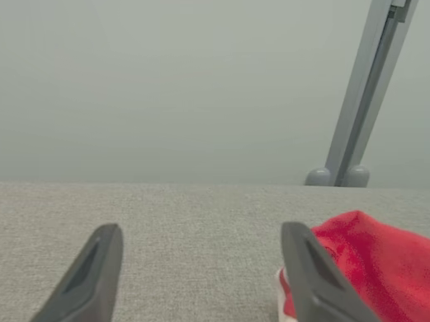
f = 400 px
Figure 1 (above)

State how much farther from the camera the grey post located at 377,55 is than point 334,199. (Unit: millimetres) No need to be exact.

Just about 269 millimeters.

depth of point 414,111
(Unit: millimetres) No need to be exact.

654 millimeters, roughly.

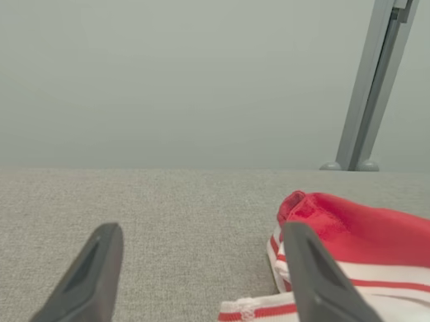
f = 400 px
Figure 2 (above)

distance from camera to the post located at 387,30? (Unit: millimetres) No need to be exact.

That's 638 millimeters.

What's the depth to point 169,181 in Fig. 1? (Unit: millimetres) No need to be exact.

Maybe 649 millimeters.

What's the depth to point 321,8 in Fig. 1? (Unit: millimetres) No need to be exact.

It's roughly 559 millimeters from the lens.

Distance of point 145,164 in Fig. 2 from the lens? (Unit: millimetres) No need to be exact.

Maybe 688 millimeters.

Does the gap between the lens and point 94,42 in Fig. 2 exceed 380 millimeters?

yep

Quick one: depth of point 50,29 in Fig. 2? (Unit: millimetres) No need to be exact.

It's 586 millimeters away.

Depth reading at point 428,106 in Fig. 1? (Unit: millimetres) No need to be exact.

It's roughly 652 millimeters from the lens.

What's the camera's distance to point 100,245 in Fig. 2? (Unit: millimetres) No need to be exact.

Roughly 93 millimeters from the viewpoint.

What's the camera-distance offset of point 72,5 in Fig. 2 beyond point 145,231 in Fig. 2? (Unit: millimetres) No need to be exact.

By about 296 millimeters.

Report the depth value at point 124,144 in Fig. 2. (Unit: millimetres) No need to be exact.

The depth is 669 millimeters.

